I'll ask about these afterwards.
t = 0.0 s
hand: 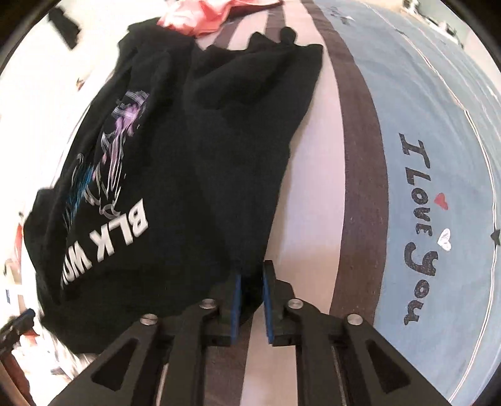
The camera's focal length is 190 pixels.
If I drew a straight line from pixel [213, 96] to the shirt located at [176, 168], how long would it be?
7.7 cm
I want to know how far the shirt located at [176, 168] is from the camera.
14.2 cm
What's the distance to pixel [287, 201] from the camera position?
13.0 cm
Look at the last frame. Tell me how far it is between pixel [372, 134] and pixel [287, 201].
10.0 cm
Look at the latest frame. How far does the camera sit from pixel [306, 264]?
11.7 cm
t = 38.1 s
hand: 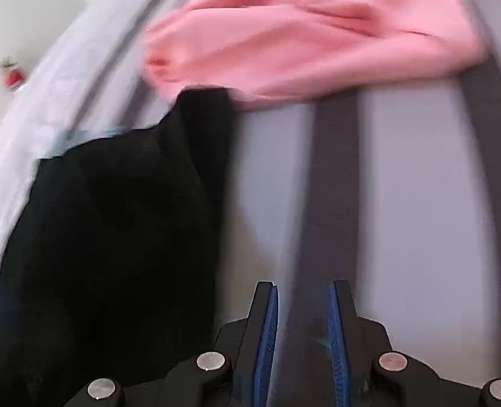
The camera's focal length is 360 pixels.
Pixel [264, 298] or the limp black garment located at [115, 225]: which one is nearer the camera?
pixel [264, 298]
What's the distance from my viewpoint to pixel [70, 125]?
32.0 cm
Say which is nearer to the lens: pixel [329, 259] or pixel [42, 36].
pixel [329, 259]
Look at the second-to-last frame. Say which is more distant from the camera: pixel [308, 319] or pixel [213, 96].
pixel [213, 96]
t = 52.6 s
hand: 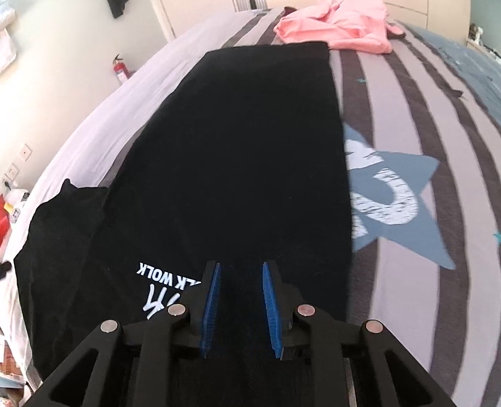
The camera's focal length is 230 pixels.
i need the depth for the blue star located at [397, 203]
17.5 cm
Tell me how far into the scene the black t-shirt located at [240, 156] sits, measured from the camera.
23.5 cm
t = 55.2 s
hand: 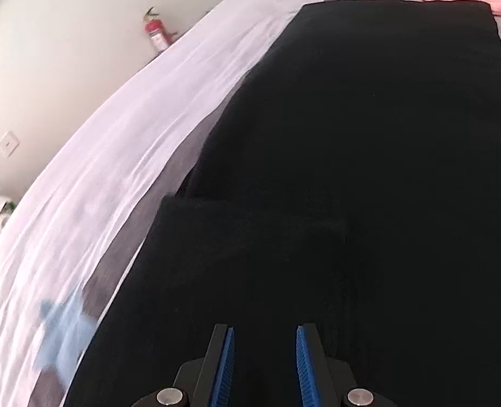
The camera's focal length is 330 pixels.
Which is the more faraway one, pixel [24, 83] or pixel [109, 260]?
pixel [24, 83]
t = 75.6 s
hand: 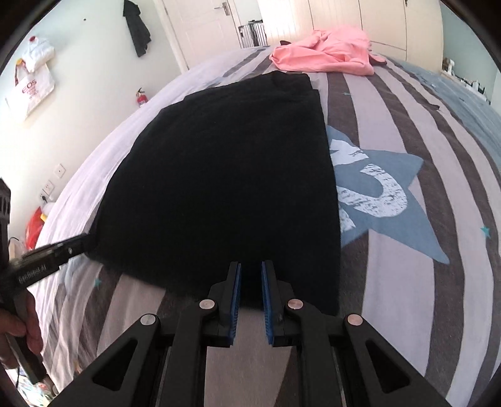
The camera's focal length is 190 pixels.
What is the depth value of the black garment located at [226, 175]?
16.6 cm
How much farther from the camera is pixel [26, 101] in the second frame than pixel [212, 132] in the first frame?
29.6 cm
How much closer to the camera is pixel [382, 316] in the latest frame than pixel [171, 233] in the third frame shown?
11.2 cm
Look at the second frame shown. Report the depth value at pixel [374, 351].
8.1 cm
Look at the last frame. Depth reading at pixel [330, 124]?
20.7 cm
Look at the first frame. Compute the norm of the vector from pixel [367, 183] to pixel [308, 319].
10.8 cm
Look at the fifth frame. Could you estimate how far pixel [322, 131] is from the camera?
18.2 cm
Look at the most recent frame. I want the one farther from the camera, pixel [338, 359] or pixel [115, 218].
pixel [115, 218]
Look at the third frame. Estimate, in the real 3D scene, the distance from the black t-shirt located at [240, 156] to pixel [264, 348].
18.2 cm
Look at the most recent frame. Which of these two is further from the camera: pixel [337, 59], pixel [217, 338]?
pixel [337, 59]
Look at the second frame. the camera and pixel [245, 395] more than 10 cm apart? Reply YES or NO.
NO
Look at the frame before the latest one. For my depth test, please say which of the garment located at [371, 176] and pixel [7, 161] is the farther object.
pixel [7, 161]
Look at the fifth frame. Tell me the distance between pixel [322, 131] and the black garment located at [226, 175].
11.4 cm
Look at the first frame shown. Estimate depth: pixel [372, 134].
13.3 cm
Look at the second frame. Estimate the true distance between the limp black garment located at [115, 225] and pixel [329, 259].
11.2 cm
